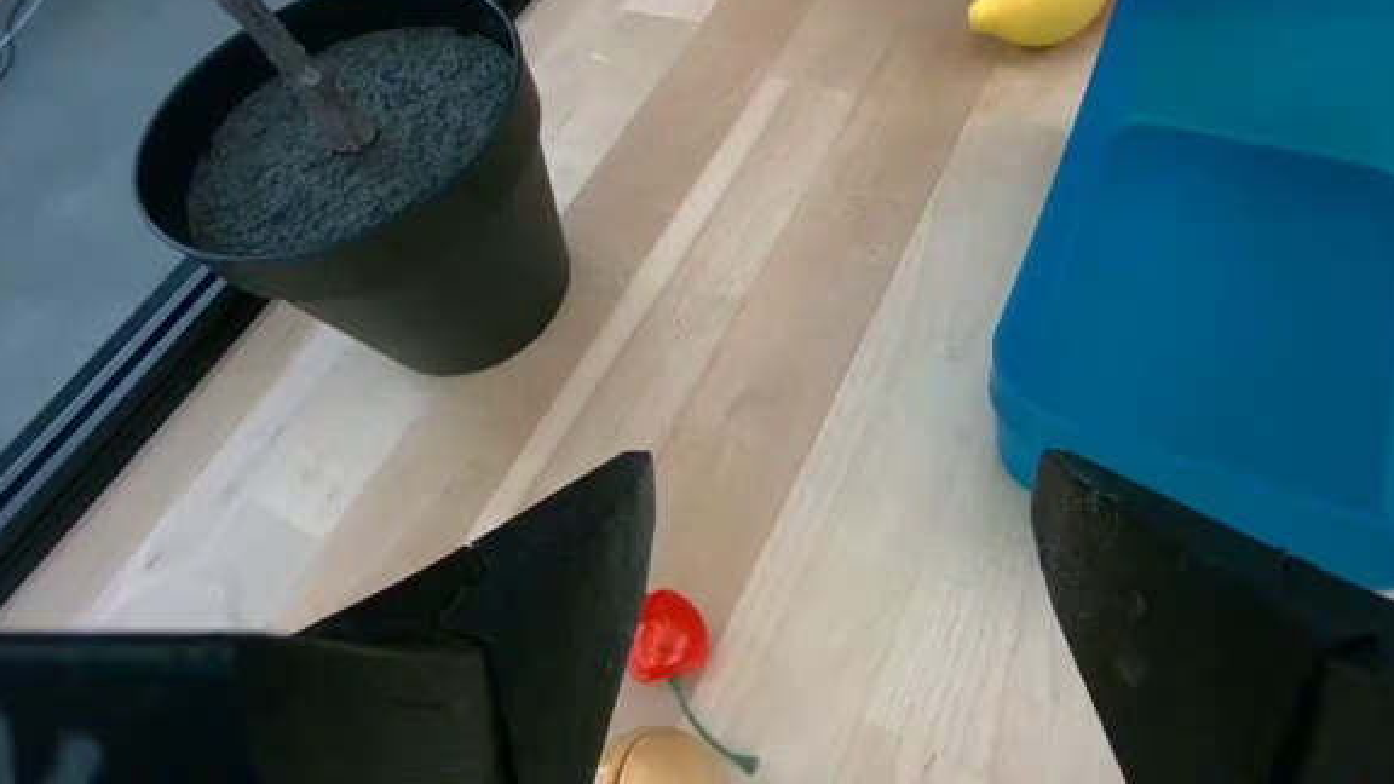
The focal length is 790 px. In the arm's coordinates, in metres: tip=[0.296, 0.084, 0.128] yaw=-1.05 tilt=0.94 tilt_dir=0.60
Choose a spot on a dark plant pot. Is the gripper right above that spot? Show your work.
Dark plant pot: pixel (441, 286)
Going straight down, the gripper lands at: (846, 687)
Gap right in the picture ≈ -0.117 m
Gap up in the picture ≈ 0.106 m
Picture right, in the arm's axes = (cos(yaw), sin(yaw)) = (cos(-1.05), sin(-1.05)) = (0.498, -0.867)
Picture up, in the arm's axes = (-sin(yaw), cos(yaw)) = (0.867, 0.498)
Move = gap right × picture right + gap up × picture up = -0.117 × (0.498, -0.867) + 0.106 × (0.867, 0.498) = (0.034, 0.154) m
New position = tip + move = (0.296, 0.084) + (0.034, 0.154) = (0.330, 0.238) m
Distance to move = √(0.034² + 0.154²) = 0.158 m
Lined up (within 0.02 m)? 0.158 ≥ 0.02, so no
